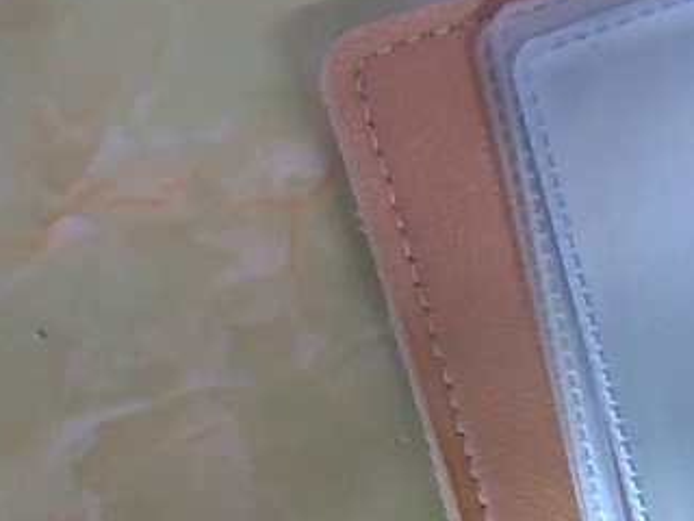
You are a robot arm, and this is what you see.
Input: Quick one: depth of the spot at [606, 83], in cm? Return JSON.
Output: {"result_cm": 8.9}
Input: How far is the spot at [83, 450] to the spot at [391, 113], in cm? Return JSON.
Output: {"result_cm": 5.3}
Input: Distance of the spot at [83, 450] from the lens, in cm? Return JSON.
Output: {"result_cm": 9.9}
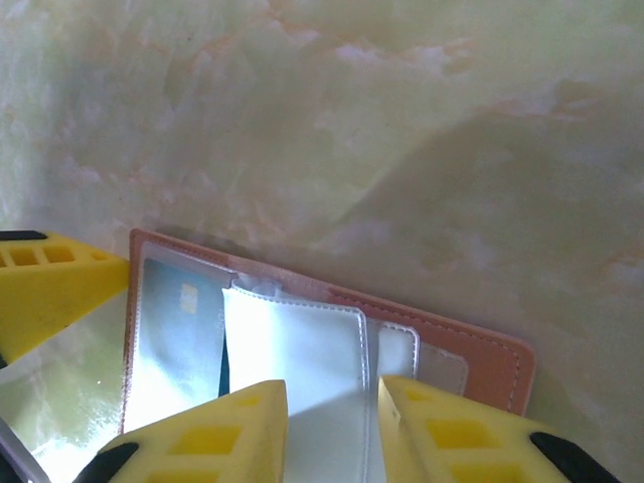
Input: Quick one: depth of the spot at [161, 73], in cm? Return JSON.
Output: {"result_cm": 16.6}
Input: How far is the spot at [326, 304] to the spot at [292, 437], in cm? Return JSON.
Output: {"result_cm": 4.7}
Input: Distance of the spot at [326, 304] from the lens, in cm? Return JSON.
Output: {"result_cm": 12.5}
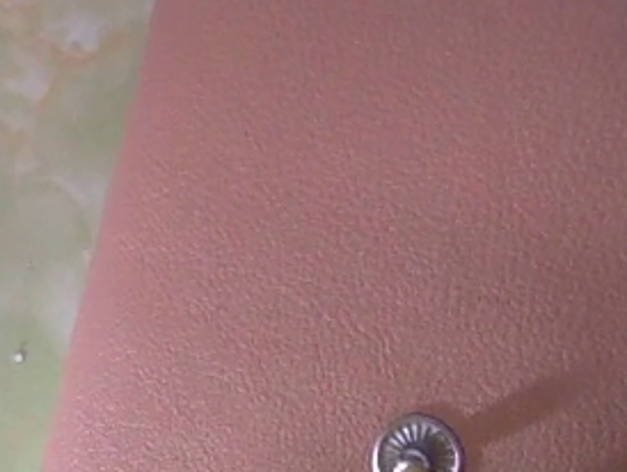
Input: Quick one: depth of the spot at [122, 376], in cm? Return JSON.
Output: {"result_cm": 10.2}
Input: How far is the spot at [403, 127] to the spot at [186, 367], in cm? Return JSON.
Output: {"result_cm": 3.5}
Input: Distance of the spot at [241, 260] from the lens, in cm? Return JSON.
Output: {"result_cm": 9.7}
